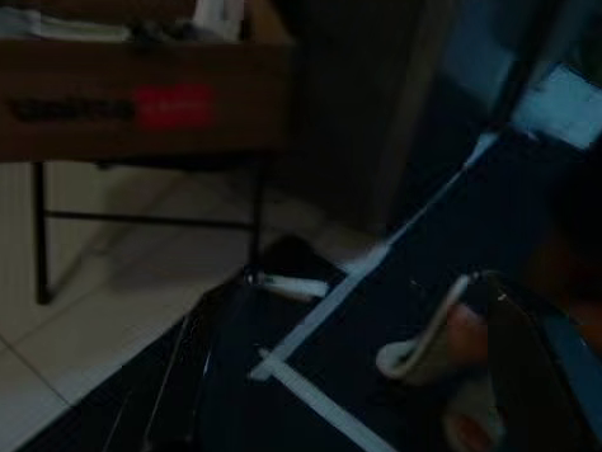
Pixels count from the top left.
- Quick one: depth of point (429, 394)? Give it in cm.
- I'd say 89.3 cm.
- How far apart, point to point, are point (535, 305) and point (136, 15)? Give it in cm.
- Estimated: 86.8 cm.
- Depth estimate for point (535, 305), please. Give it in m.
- Approximately 0.086 m.
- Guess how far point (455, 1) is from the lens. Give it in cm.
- It's roughly 76.4 cm from the lens.
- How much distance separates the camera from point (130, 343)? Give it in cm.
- Point (130, 343) sits about 92.2 cm away.
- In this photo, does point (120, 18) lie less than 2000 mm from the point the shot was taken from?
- yep
